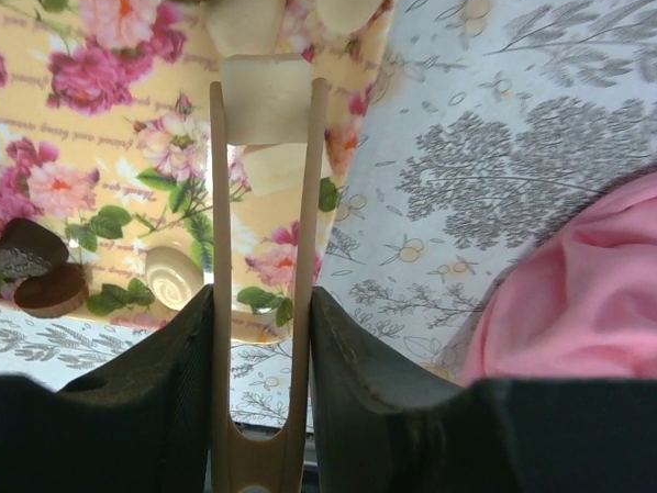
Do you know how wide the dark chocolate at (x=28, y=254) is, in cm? 2.9 centimeters
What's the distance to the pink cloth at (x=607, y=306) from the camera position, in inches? 8.3 inches
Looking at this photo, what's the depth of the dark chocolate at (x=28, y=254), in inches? 9.1 inches
